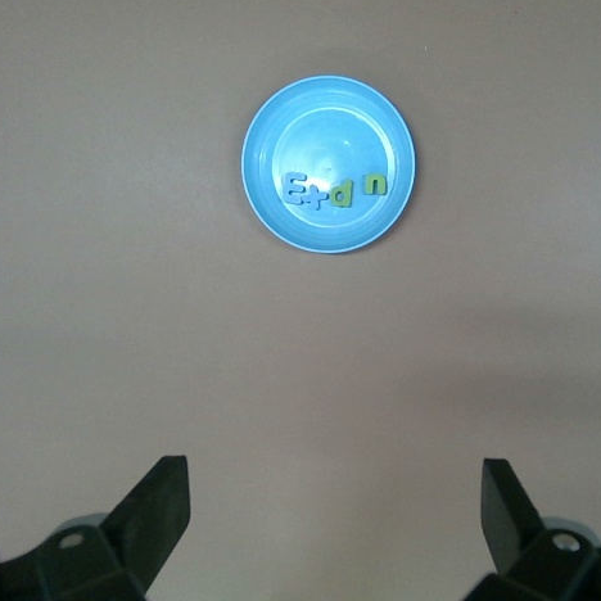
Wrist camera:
### Can I get the width of the blue plate (millimetres)?
198mm.

